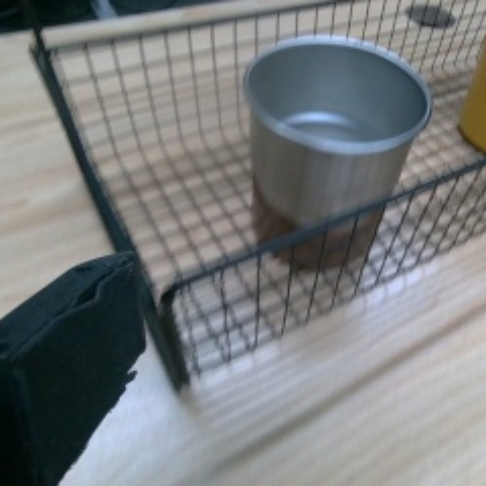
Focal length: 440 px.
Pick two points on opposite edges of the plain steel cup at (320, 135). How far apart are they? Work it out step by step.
Actual span ≈ 6.7 cm
Endpoints: (251, 141), (421, 128)
Span in pixels = sqrt((421 - 251)^2 + (141 - 128)^2) = 170 px
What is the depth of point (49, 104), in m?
0.286
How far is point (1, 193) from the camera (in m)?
0.237
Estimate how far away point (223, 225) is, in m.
0.238
